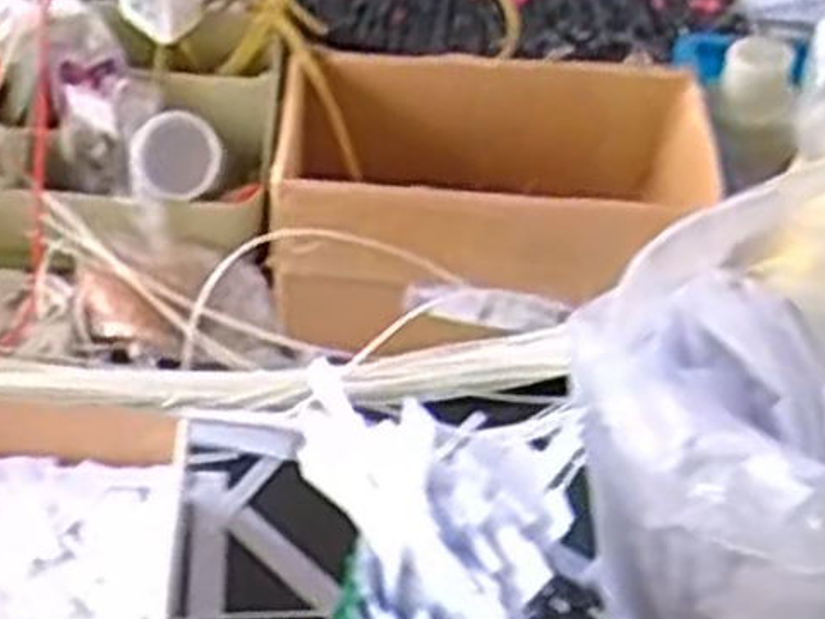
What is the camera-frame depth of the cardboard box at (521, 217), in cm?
90.3
